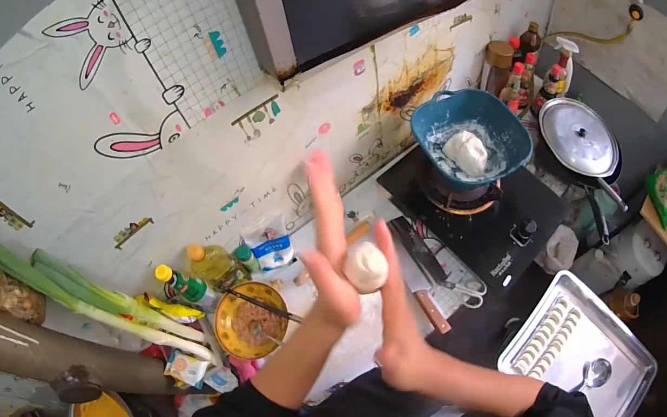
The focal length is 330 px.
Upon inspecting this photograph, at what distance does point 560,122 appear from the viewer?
82.0cm

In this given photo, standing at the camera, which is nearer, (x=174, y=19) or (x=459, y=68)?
(x=174, y=19)

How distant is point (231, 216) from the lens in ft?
2.306

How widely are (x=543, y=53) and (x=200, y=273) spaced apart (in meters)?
1.544

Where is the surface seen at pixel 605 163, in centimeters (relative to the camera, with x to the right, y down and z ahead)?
(80.8, -13.1, 73.8)

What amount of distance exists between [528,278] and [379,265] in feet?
4.894

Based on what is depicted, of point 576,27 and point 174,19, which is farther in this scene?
point 576,27

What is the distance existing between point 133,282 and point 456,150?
80.1 centimetres

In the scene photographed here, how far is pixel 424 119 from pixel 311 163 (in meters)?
0.579

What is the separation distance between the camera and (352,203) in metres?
0.938

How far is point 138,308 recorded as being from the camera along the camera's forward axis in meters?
0.573

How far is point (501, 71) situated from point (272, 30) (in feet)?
2.840

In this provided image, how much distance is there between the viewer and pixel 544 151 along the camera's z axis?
84.9cm

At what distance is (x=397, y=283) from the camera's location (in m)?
0.273

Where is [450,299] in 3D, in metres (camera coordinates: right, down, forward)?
(0.284, 0.220, 0.751)

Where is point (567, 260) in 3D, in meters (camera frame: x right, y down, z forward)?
(1.056, 0.234, 1.220)

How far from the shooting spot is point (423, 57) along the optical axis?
73.3 cm

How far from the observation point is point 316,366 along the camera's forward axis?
0.307 m

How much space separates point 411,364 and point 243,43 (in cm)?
47.0

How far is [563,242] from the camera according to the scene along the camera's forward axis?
125.0 centimetres
